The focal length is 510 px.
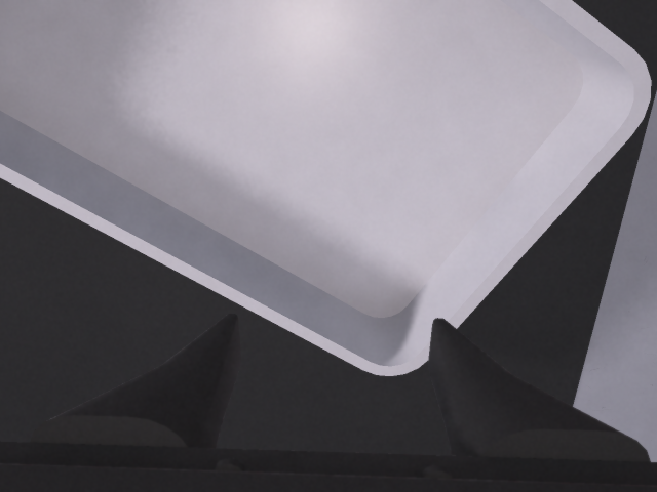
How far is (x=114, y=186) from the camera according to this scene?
27.8 cm

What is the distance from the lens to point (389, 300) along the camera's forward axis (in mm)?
324

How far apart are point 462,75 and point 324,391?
0.733 ft

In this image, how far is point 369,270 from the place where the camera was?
0.315 meters

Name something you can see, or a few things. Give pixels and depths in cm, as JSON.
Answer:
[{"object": "bin", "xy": [284, 138], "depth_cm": 28.0}]

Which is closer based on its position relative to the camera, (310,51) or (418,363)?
(310,51)

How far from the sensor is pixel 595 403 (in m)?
0.363

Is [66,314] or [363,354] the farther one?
[66,314]

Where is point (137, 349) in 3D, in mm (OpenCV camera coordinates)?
(-130, 70, 344)

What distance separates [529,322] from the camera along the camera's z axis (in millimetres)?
334

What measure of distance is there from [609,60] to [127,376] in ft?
1.112

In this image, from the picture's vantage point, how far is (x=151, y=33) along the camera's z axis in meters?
0.257

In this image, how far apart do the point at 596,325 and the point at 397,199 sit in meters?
0.160

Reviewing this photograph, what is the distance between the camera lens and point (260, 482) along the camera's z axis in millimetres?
79

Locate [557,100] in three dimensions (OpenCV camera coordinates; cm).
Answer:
(12.0, -7.6, 27.2)

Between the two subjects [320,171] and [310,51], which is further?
[320,171]

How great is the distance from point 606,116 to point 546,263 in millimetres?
103

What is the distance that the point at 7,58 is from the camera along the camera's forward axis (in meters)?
0.262
